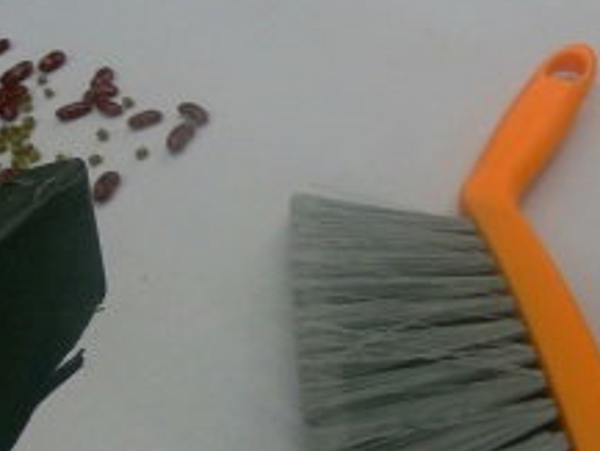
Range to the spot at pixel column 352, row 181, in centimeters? 22.6
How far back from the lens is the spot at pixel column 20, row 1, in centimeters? 36.4
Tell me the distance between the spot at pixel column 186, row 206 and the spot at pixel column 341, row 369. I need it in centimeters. 9.3
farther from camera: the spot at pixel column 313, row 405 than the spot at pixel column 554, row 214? no
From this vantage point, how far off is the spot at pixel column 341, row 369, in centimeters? 16.8
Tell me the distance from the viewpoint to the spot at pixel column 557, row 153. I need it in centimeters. 22.3
